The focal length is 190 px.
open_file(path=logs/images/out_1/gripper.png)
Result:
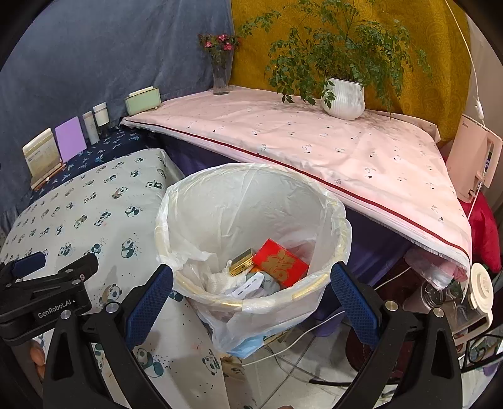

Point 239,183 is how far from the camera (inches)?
13.6 inches
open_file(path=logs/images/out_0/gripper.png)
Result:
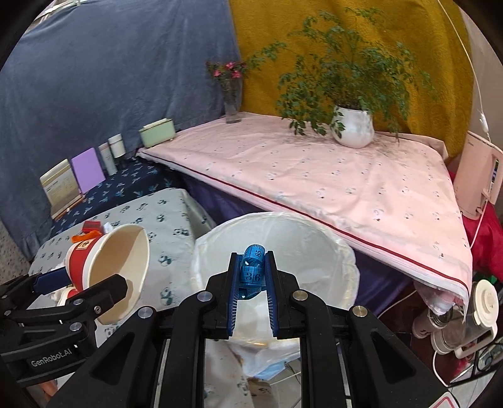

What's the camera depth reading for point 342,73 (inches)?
17.3 inches
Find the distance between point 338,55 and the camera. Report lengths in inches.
17.7 inches
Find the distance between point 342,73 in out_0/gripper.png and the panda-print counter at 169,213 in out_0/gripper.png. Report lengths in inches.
25.2 inches
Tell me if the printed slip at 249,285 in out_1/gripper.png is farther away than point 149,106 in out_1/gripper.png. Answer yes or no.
No
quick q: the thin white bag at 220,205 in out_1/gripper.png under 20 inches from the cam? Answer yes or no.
Yes
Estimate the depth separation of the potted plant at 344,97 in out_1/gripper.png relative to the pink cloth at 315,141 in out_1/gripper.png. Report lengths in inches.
4.2 inches
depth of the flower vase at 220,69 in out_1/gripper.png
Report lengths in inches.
35.2 inches
